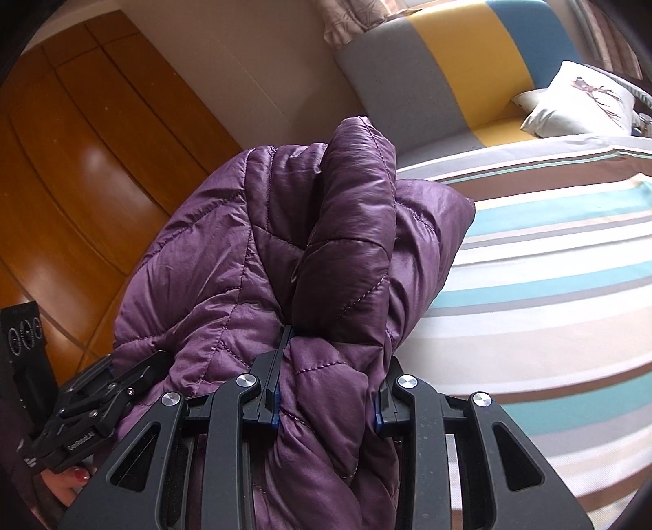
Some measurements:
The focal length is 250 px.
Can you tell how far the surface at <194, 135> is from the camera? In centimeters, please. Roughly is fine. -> Approx. 123 cm.
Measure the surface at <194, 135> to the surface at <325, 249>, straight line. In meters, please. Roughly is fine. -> Approx. 1.63 m.
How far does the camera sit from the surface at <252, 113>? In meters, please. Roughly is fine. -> Approx. 1.27 m.
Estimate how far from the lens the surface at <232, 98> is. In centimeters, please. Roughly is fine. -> Approx. 120 cm.
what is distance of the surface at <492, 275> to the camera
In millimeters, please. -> Approx. 185 mm.
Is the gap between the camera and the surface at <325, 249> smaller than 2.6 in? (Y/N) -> N.
